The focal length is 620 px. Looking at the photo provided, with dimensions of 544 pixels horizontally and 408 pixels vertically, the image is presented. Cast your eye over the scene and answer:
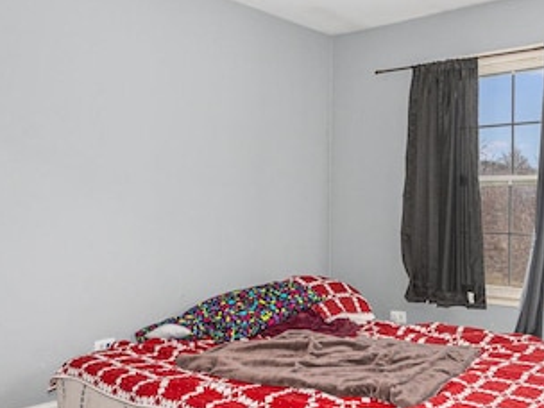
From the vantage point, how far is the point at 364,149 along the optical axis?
4.60 metres

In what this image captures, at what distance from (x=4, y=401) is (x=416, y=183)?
2733mm

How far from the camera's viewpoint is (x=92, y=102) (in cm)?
341

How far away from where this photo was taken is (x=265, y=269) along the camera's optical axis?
14.1 ft

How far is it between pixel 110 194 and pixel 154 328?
0.78 meters

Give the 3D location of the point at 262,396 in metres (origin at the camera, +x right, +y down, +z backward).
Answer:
(-0.03, 0.78, -2.49)

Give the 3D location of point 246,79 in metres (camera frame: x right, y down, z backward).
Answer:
(-0.16, -0.83, -4.20)

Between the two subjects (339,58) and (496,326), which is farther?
(339,58)

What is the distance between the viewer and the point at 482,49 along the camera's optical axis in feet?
13.0

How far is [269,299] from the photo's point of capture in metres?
3.75

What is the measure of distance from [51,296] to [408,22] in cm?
296

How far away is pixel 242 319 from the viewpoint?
3.54 m

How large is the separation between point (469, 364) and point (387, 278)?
1.56 metres

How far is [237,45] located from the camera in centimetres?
414

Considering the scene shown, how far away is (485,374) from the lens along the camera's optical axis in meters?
2.70

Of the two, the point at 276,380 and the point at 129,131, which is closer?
the point at 276,380

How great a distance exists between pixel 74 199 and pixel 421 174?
7.17 ft

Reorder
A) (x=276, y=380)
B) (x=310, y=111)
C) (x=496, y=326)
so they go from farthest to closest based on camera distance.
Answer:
(x=310, y=111), (x=496, y=326), (x=276, y=380)

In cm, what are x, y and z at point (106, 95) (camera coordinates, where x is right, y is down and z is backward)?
(-88, -58, -347)

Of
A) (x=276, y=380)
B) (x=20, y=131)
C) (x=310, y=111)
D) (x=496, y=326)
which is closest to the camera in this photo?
(x=276, y=380)

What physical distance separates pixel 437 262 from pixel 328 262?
102cm

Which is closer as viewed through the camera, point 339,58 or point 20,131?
point 20,131

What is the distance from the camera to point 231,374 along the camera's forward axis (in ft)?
9.00
